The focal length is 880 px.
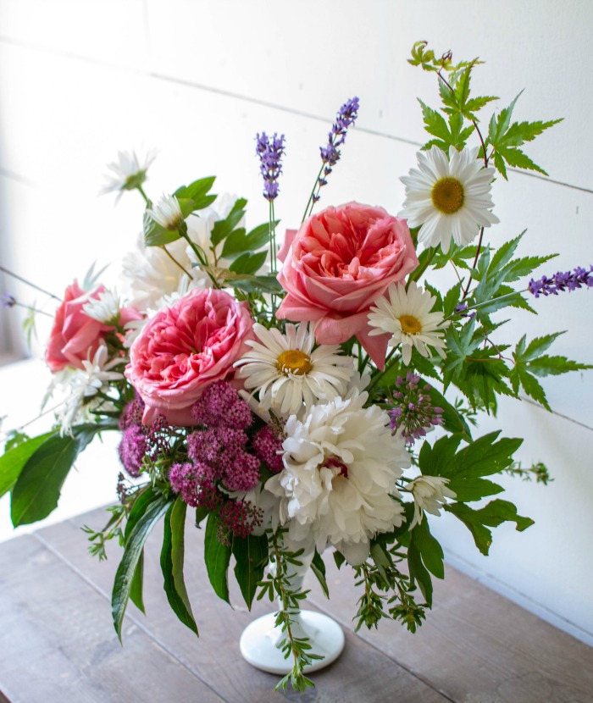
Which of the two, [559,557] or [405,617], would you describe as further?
[559,557]

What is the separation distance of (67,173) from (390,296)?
46.9 inches

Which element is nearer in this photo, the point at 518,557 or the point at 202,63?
the point at 518,557

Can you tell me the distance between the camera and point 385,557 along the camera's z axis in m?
0.72

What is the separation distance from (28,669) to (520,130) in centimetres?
69

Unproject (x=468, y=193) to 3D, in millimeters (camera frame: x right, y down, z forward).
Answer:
(128, -117, 657)

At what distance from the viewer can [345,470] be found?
0.67m

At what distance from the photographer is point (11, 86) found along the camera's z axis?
1784mm

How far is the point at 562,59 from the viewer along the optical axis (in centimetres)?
83

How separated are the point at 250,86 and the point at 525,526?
29.8 inches

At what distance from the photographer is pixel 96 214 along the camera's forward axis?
5.41ft

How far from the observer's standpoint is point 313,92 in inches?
44.0

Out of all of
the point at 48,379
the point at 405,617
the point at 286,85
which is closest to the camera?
the point at 405,617

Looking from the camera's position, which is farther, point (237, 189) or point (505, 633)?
point (237, 189)

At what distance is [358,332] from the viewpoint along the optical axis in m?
0.70

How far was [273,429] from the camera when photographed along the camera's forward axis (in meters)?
0.69

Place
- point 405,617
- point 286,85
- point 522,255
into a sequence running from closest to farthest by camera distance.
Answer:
1. point 405,617
2. point 522,255
3. point 286,85

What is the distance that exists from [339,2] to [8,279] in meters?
1.23

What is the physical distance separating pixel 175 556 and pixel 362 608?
6.2 inches

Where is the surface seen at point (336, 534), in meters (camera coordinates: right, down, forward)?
(0.03, 0.14, 0.66)

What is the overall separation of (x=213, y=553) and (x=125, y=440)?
0.12m

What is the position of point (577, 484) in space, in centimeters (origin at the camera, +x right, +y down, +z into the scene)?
(29, 14, 93)

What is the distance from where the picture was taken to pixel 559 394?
916mm
